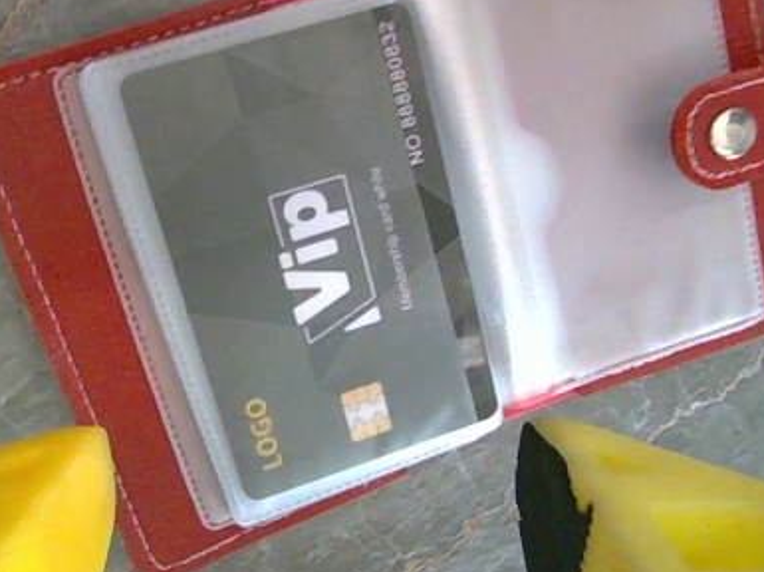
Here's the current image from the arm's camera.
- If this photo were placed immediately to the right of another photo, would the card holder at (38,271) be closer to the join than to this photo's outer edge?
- yes
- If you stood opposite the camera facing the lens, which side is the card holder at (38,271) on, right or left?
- right
